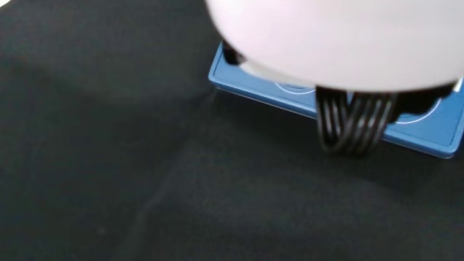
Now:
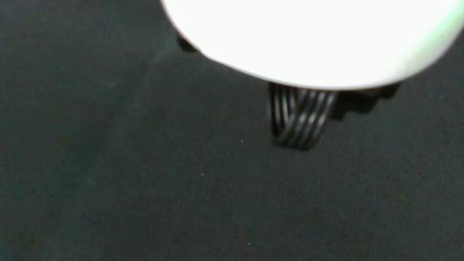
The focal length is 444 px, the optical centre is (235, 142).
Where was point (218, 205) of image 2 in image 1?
out of view
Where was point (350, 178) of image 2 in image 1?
out of view
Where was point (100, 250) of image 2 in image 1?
out of view
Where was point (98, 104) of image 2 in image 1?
[93, 247]
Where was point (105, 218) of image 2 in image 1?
out of view
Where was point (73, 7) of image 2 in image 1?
[85, 146]
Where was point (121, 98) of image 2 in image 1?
[115, 242]
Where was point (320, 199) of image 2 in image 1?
out of view
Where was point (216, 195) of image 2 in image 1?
out of view
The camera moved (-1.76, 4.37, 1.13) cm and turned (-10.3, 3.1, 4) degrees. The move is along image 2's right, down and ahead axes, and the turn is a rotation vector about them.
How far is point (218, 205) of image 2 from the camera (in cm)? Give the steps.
Same point in image 1: out of view, so can't triangulate
Estimated depth ≈ 22.9 cm
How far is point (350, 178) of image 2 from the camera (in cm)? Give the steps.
Same point in image 1: out of view, so can't triangulate
Estimated depth ≈ 22.4 cm
